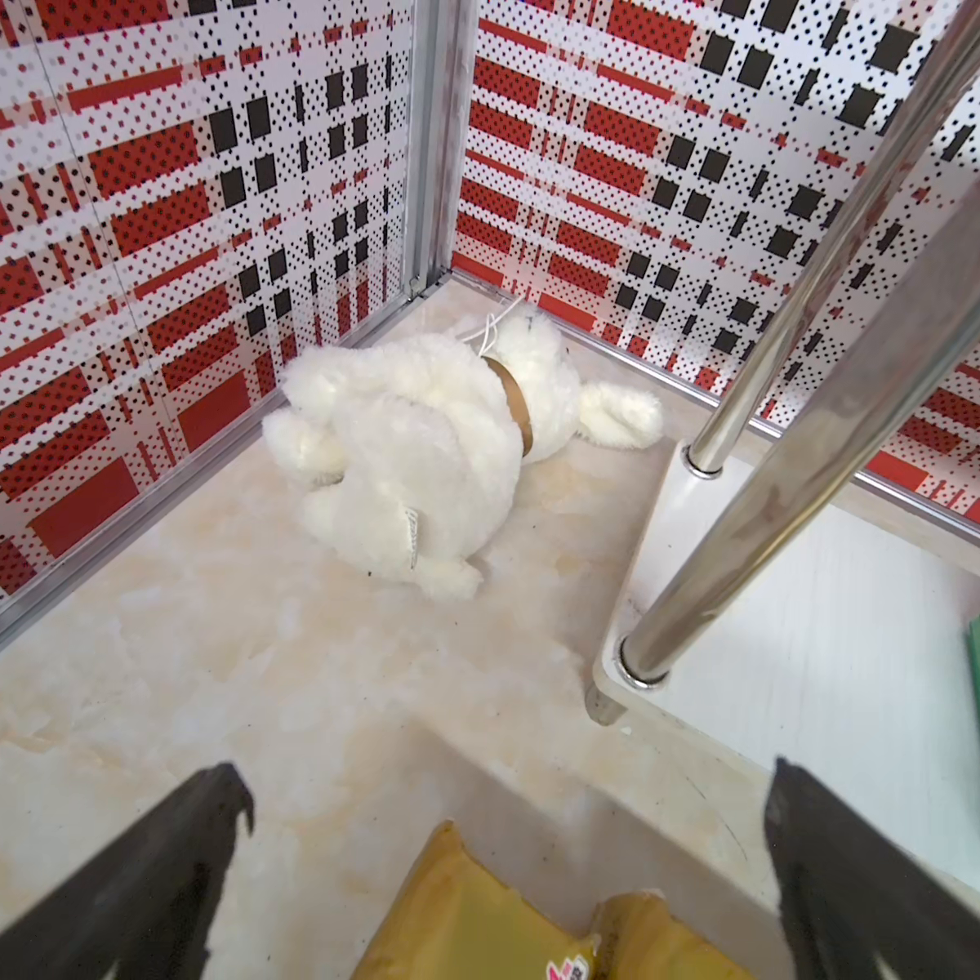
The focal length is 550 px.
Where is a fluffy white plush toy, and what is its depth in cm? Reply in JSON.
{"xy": [413, 426], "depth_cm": 29.9}
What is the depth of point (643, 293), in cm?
57.2
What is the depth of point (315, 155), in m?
0.432
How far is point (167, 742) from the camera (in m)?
0.291
